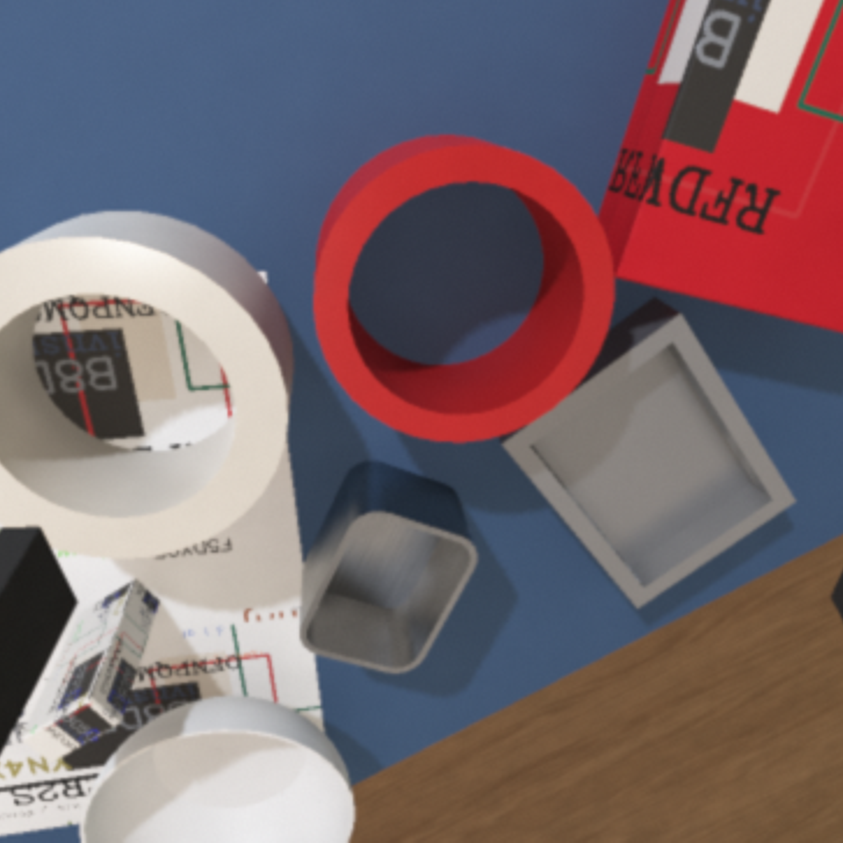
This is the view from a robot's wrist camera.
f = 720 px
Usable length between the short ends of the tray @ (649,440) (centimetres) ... 9.3
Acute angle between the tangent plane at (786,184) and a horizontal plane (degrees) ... 0
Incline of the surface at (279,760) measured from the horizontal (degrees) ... 0
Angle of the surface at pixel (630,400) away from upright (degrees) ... 90
